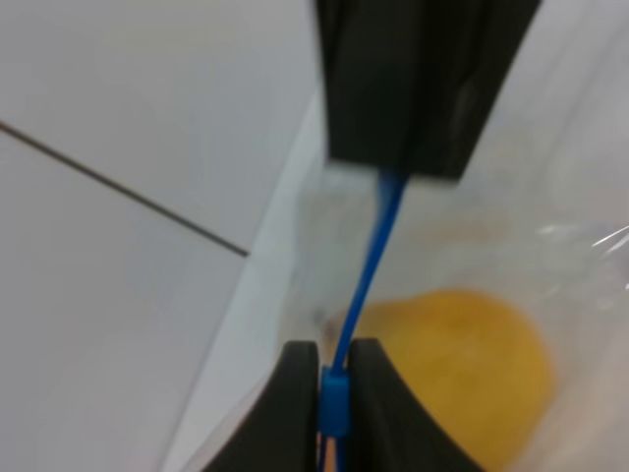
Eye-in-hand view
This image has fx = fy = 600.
estimated depth of the spot at pixel [469, 235] = 33.7 centimetres
the spot at pixel [621, 199] camera distance = 27.2 centimetres
the spot at pixel [530, 133] compared to the spot at pixel [77, 268], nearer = the spot at pixel [530, 133]
the spot at pixel [133, 416] observed depth = 46.2 centimetres
the spot at pixel [225, 234] distance from lens = 51.2 centimetres
the spot at pixel [621, 199] distance from the spot at pixel [530, 133] = 7.3 centimetres
